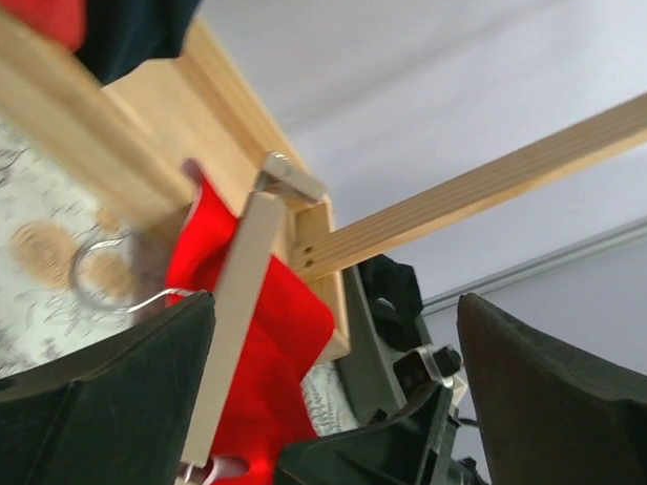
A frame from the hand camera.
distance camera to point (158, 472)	0.108 metres.
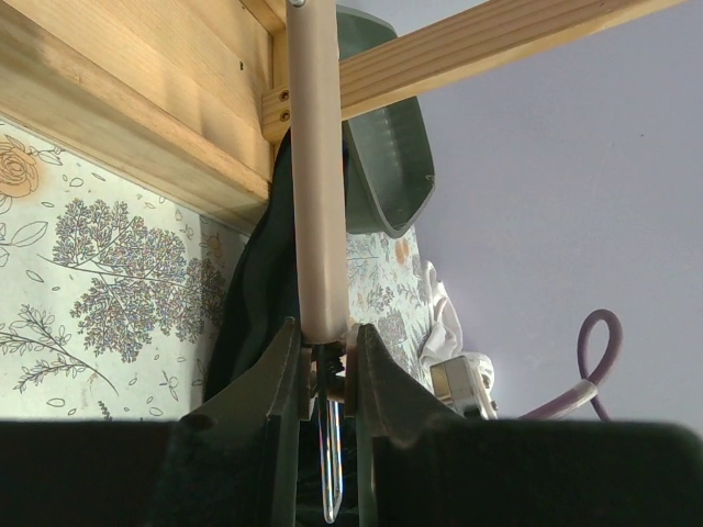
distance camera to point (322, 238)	0.129 metres.
